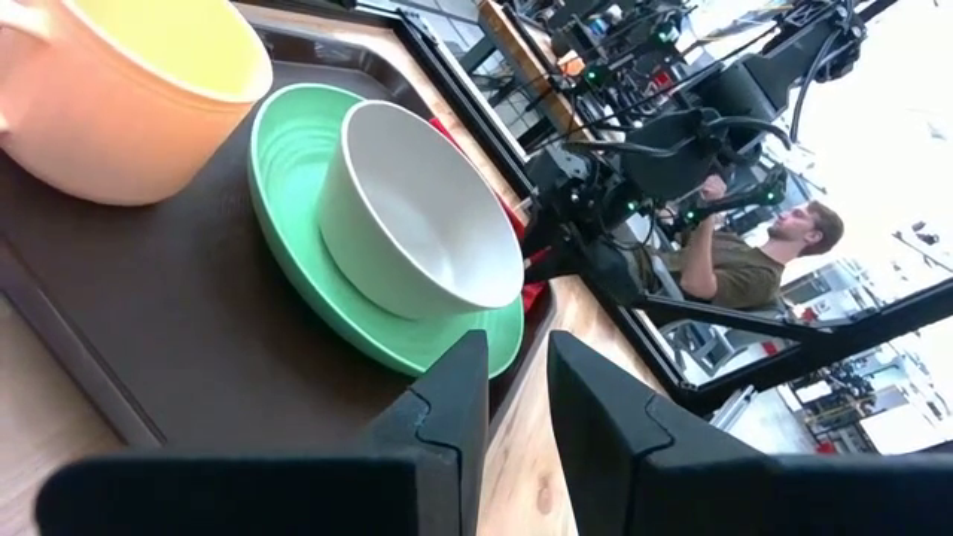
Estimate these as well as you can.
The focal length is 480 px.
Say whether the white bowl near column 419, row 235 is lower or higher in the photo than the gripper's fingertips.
The white bowl near column 419, row 235 is higher in the photo.
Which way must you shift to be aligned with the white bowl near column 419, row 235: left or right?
The white bowl near column 419, row 235? left.
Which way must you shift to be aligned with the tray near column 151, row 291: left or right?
The tray near column 151, row 291? left.
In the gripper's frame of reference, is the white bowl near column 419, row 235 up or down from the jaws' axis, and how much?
You'd move 5.6 centimeters down.
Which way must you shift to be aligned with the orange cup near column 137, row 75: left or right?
The orange cup near column 137, row 75? left.
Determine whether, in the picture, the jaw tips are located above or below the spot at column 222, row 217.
The jaw tips appear below the spot at column 222, row 217 in the picture.
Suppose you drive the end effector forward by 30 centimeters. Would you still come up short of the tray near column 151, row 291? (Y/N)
N.
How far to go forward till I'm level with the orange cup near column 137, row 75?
Estimated 9.0 centimeters.
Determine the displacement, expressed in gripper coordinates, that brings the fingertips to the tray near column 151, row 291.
Move 16.9 centimeters left, 3.1 centimeters down and 11.6 centimeters forward.
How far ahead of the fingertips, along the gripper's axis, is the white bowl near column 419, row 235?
The white bowl near column 419, row 235 is 30.1 centimeters ahead.
